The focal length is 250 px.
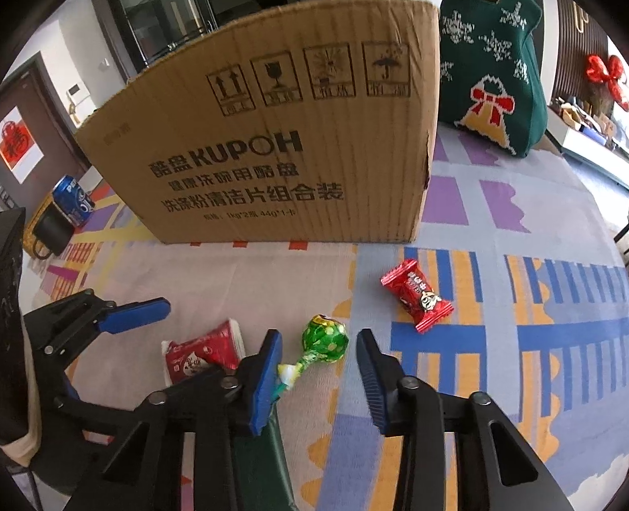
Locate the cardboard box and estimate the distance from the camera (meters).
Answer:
(275, 153), 0.115 meters

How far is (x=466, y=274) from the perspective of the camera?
0.14 meters

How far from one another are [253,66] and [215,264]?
0.15 meters

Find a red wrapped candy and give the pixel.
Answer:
[417, 295]

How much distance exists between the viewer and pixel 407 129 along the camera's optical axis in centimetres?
9.1

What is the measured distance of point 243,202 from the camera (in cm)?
15.1

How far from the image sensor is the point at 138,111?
0.297 feet

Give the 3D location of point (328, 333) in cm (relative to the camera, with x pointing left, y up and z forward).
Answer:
(-0.7, -3.9, 12.0)

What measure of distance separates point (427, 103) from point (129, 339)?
0.863 ft

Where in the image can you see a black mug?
[50,233]

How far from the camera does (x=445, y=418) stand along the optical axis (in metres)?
0.06

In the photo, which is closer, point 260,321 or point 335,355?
point 335,355

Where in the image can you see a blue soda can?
[72, 201]

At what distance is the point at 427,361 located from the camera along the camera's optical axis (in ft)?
0.39

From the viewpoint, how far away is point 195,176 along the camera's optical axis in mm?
134

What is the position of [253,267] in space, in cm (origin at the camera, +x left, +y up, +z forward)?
(4.6, -0.9, 18.1)

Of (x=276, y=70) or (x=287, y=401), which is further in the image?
(x=287, y=401)

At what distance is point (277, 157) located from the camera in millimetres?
117

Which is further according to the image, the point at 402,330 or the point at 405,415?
the point at 402,330

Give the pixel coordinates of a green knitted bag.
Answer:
(492, 64)

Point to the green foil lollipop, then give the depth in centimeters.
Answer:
(323, 343), 11.8 centimeters

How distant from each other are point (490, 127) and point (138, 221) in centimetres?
43.5

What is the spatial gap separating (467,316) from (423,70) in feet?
0.44
